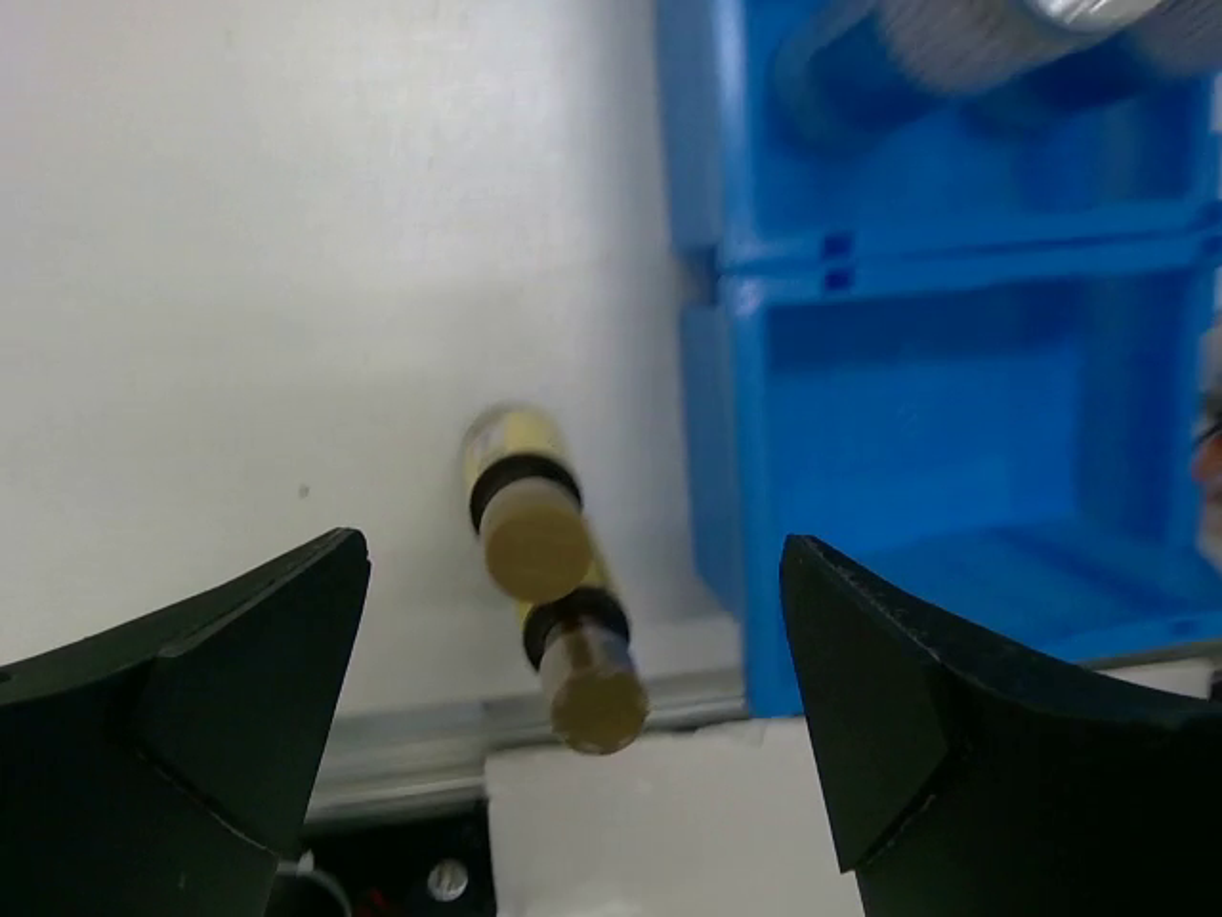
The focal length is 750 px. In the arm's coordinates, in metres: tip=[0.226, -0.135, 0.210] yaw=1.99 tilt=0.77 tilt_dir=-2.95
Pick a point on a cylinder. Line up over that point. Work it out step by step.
Cylinder: at (524, 495)
Spot straight below the gripper: (535, 498)
Offset right in the image: about -0.003 m
Offset up in the image: about -0.001 m
Image right, in the arm's axes = (cos(yaw), sin(yaw)) = (cos(1.99), sin(1.99)) = (-0.407, 0.913)
Image up, in the arm's axes = (-sin(yaw), cos(yaw)) = (-0.913, -0.407)
Move = offset right * image right + offset up * image up = -0.003 * (-0.407, 0.913) + (-0.001) * (-0.913, -0.407) = (0.002, -0.002) m
Goal = tip + move = (0.226, -0.135) + (0.002, -0.002) = (0.228, -0.137) m
Distance to move = sqrt(0.002^2 + (-0.002)^2) = 0.003 m
Lined up already (within 0.02 m)? 0.003 < 0.02, so yes
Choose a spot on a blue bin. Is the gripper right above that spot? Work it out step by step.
Blue bin: at (974, 421)
Spot straight below the gripper: (535, 498)
Offset right in the image: about 0.237 m
Offset up in the image: about 0.006 m
Image right, in the arm's axes = (cos(yaw), sin(yaw)) = (cos(1.99), sin(1.99)) = (-0.407, 0.913)
Image up, in the arm's axes = (-sin(yaw), cos(yaw)) = (-0.913, -0.407)
Move = offset right * image right + offset up * image up = 0.237 * (-0.407, 0.913) + 0.006 * (-0.913, -0.407) = (-0.102, 0.214) m
Goal = tip + move = (0.226, -0.135) + (-0.102, 0.214) = (0.124, 0.079) m
Distance to move = sqrt((-0.102)^2 + 0.214^2) = 0.237 m
Lined up (within 0.02 m)? 0.237 >= 0.02, so no
